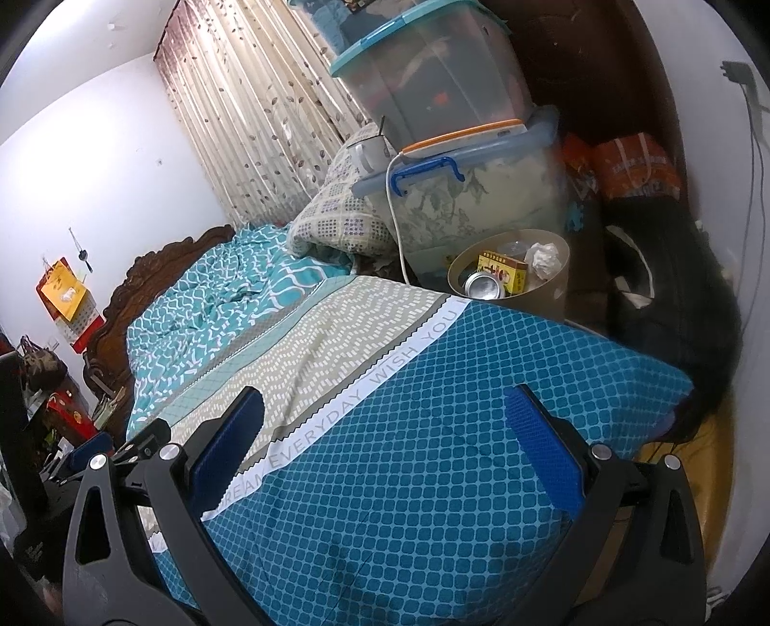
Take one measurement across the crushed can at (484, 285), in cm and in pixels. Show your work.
Actual span ≈ 5.9 cm
Edges: (463, 285), (502, 285)
Apparent span = 502 − 463 = 39 px
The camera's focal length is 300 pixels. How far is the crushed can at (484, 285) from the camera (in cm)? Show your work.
Depth = focal length × actual span ÷ apparent span = 300 × 5.9 ÷ 39 = 45.4 cm
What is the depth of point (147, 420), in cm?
56.2
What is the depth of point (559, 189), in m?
0.484
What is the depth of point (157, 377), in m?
0.875
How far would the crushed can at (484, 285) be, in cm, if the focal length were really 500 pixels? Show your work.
Depth = focal length × actual span ÷ apparent span = 500 × 5.9 ÷ 39 = 75.6 cm
